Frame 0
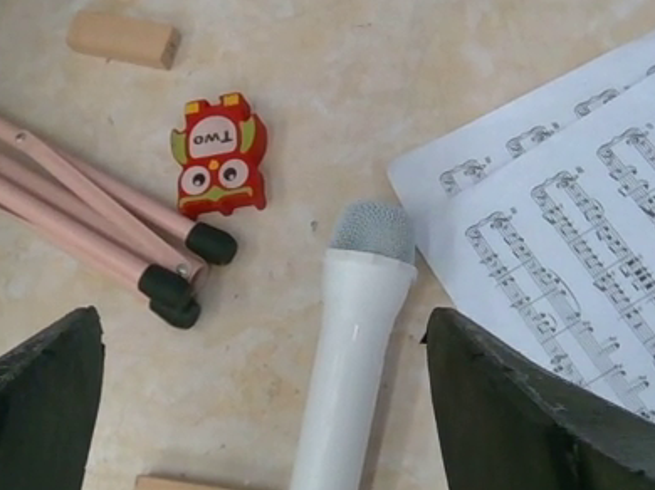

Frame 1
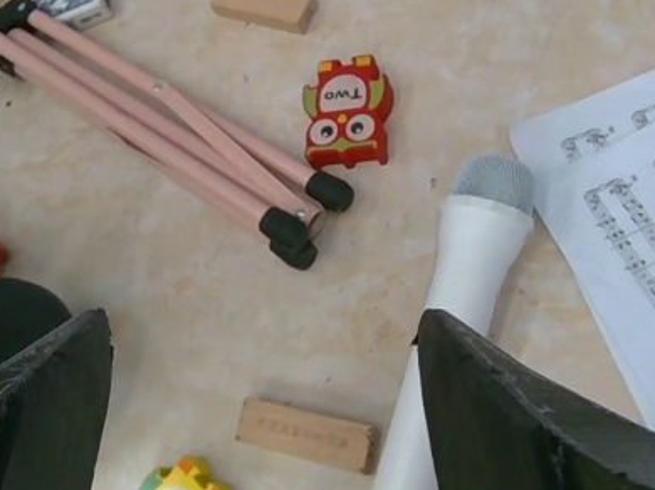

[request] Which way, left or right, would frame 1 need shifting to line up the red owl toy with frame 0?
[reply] left
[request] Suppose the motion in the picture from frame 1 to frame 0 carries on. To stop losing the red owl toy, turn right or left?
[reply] left
